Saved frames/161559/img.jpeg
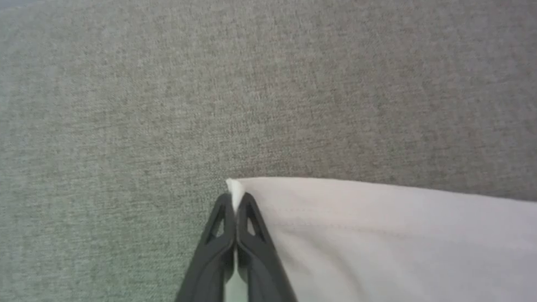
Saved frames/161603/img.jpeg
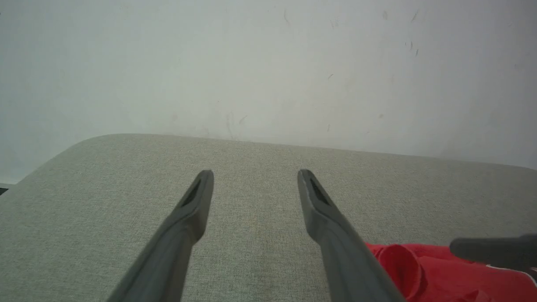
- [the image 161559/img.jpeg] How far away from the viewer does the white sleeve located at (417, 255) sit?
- 10.2 cm
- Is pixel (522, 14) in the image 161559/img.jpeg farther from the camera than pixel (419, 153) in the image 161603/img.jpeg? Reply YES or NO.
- NO
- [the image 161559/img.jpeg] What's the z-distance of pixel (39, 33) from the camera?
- 13.4 cm
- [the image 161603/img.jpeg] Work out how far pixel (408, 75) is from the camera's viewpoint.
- 50.5 cm
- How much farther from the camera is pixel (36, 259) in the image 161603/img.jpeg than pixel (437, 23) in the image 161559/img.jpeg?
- 6.0 cm
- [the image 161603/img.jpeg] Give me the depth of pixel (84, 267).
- 19.5 cm
